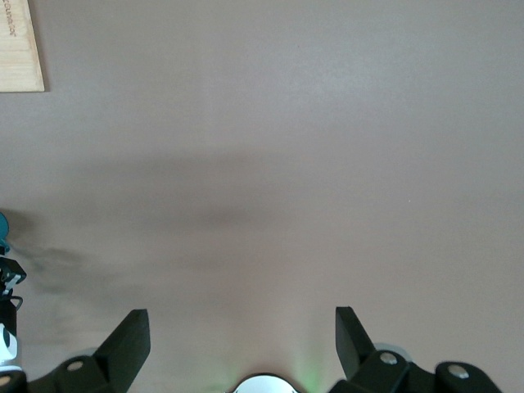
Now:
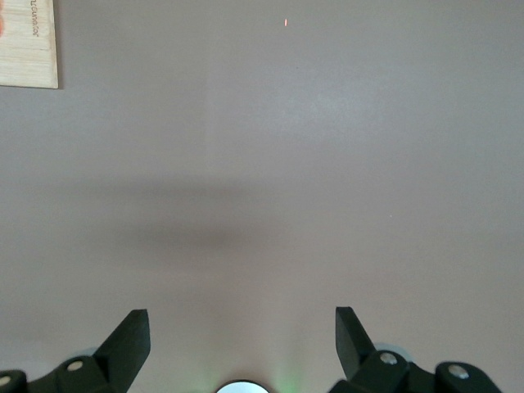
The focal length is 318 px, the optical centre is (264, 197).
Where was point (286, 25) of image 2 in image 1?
[282, 0]
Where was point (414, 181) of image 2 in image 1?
[434, 162]
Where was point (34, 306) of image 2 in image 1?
[51, 312]
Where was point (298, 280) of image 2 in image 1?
[313, 273]
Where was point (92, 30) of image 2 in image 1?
[72, 24]
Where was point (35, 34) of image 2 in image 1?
[12, 34]
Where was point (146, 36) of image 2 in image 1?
[130, 25]
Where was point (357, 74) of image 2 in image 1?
[366, 47]
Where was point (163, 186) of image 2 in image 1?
[165, 186]
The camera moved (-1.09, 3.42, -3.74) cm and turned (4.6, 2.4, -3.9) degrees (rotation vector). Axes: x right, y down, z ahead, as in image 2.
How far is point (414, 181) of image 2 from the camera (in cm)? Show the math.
In image 1: (434, 162)
Lens distortion: small
Corrected for the turn = (434, 162) rotated by (-4.6, -2.4, 3.9) degrees = (418, 199)
Parallax in y = 199 - 181 = 18 px
Pixels from centre = 199 - 197 = 2 px
Depth = (focal length · move down - pixels from centre · move ahead) / parallax = (318 · 3.42 - 2 · (-3.74)) / 18 = (1087.56 - (-7.48)) / 18 = 1095.04 / 18 = 60.8 cm
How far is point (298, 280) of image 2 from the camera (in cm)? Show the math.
In image 1: (313, 273)
Lens distortion: small
Corrected for the turn = (313, 273) rotated by (-4.6, -2.4, 3.9) degrees = (294, 303)
Parallax in y = 303 - 280 = 23 px
Pixels from centre = 303 - 197 = 106 px
Depth = (focal length · move down - pixels from centre · move ahead) / parallax = (318 · 3.42 - 106 · (-3.74)) / 23 = (1087.56 - (-396.44)) / 23 = 1484 / 23 = 64.5 cm
